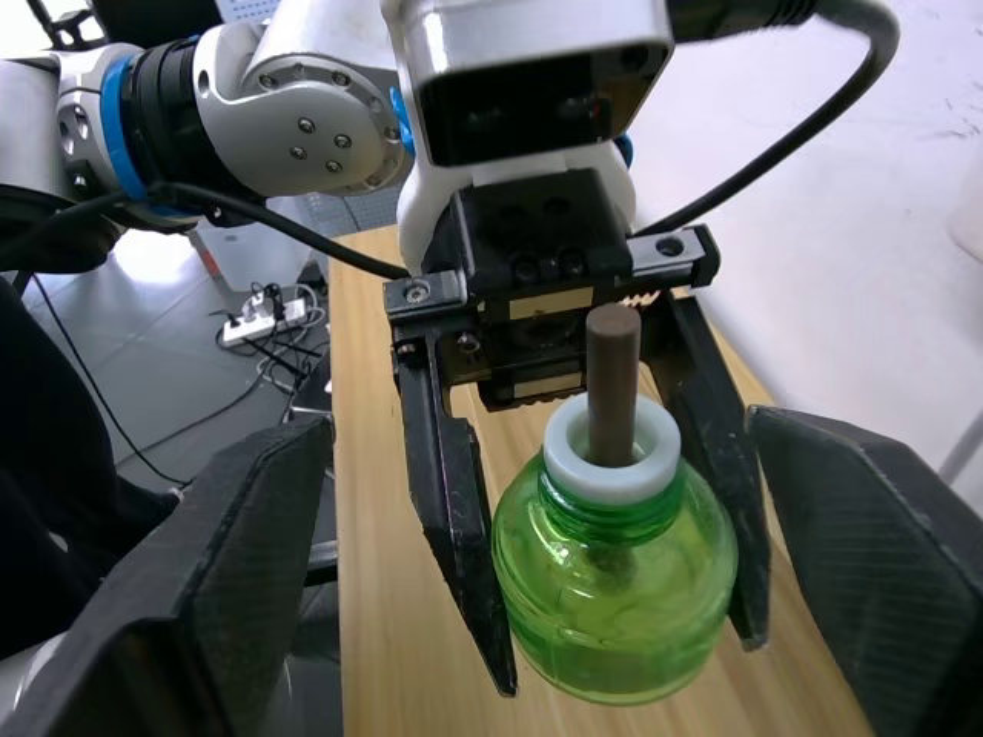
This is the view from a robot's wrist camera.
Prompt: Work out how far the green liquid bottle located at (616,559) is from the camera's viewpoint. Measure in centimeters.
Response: 9.7 cm or so.

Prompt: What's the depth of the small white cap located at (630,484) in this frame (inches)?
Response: Looks like 3.4 in.

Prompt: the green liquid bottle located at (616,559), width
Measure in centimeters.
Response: Somewhere near 4.1 cm.

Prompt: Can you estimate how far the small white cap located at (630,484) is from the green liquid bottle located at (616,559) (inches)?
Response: Estimated: 0.7 in.

